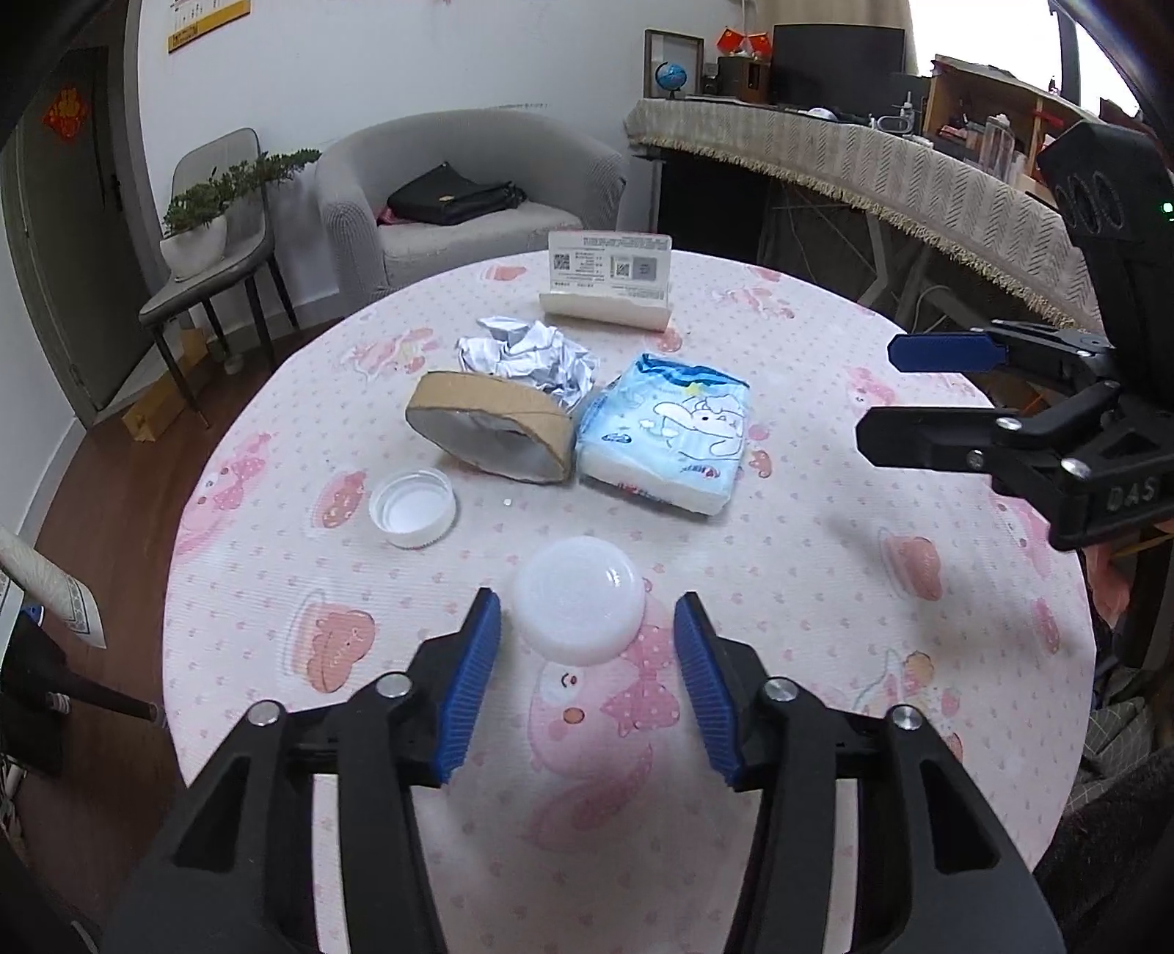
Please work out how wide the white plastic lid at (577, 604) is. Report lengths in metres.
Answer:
Approximately 0.040 metres.
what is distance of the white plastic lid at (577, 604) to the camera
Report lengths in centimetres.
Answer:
13.1 centimetres from the camera.
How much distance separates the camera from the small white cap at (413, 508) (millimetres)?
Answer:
About 156 millimetres.
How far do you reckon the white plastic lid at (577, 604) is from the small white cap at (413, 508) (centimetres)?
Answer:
About 7.0 centimetres, straight-line.
